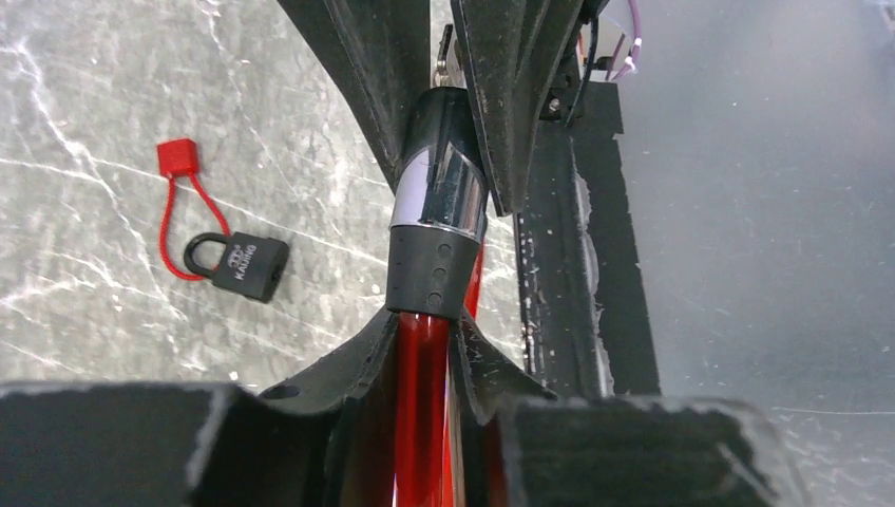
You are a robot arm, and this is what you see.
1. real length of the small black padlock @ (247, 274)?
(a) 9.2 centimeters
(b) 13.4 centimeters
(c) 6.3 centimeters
(a) 9.2 centimeters
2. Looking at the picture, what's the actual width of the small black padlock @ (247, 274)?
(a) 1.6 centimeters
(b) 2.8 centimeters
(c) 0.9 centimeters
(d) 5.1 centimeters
(d) 5.1 centimeters
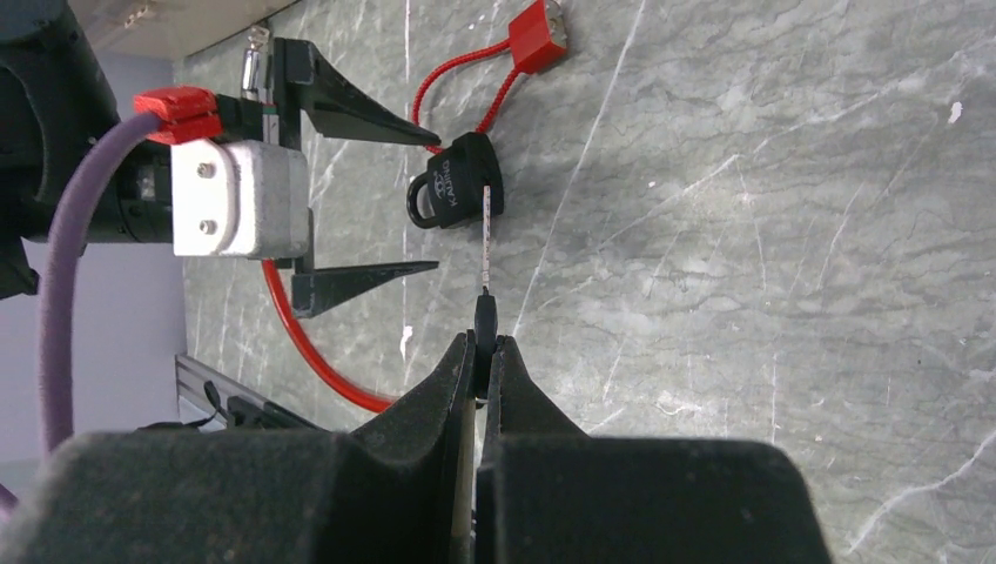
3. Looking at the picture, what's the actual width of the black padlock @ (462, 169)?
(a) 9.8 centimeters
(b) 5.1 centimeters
(b) 5.1 centimeters
